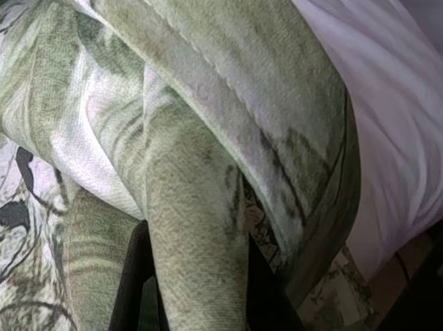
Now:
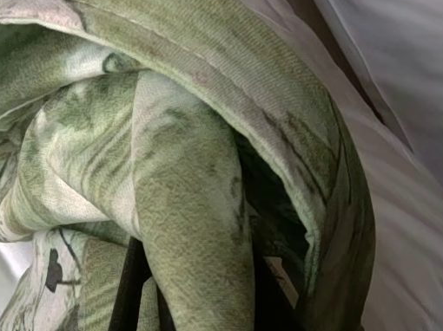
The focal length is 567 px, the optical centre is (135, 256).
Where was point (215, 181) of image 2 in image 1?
moved
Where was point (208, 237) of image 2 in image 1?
moved
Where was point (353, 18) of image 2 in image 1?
out of view
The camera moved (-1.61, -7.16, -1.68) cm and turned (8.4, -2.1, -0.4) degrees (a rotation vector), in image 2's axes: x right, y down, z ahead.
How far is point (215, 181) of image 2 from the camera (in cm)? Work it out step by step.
Match in image 1: it moved, so can't triangulate
Estimated depth ≈ 8.3 cm
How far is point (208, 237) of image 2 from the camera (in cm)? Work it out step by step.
Match in image 1: it moved, so can't triangulate
Estimated depth ≈ 7.9 cm
